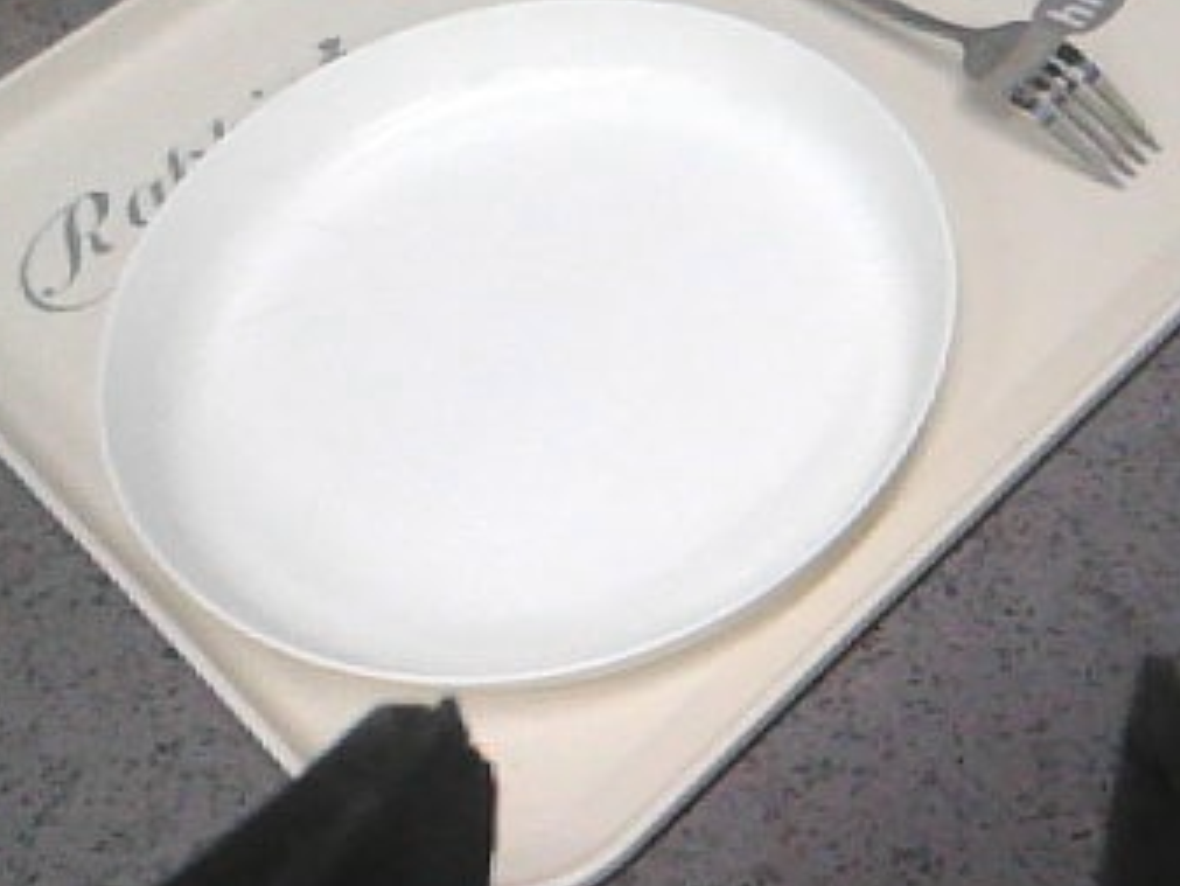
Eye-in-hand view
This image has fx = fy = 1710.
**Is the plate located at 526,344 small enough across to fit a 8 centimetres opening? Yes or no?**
No

